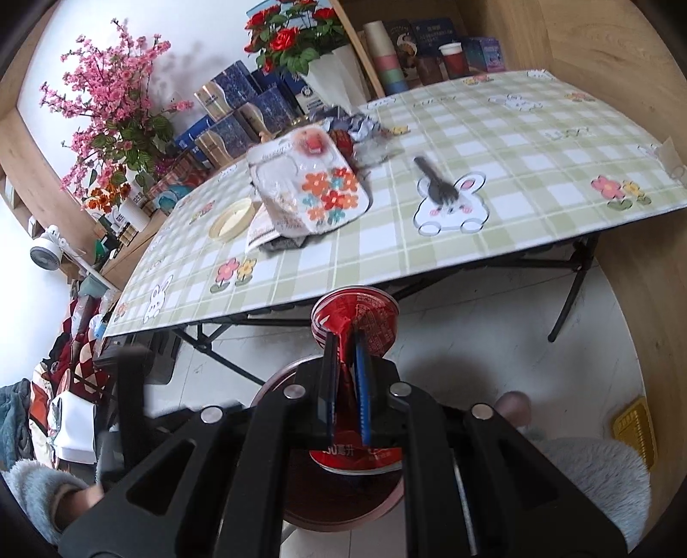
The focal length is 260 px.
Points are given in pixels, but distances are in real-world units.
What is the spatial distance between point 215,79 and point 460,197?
0.930 meters

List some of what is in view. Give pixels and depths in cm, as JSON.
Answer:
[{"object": "crushed red can", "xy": [355, 320], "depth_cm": 13.0}, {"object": "black fork", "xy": [434, 180], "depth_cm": 26.0}, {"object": "checked worktop", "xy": [537, 142], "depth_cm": 23.4}]

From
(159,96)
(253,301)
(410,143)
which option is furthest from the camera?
(159,96)

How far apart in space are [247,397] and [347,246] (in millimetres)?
758

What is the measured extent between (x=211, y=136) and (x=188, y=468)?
3.484 ft

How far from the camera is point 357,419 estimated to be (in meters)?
0.093

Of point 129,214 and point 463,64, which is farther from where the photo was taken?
point 129,214

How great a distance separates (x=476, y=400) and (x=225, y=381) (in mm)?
835

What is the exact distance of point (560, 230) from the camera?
0.530ft

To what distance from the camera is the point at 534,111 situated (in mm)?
277

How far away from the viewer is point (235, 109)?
30.04 inches

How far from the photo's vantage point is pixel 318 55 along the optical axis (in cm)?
45.0

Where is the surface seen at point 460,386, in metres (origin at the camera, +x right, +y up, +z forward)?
(0.280, -0.271, 0.556)

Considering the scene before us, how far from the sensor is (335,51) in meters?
0.486

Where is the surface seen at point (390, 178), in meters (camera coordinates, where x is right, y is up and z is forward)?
(0.055, 0.115, 0.297)

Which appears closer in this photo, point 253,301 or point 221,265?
point 253,301

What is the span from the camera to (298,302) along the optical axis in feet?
0.787

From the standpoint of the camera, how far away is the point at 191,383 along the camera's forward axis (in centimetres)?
92.3
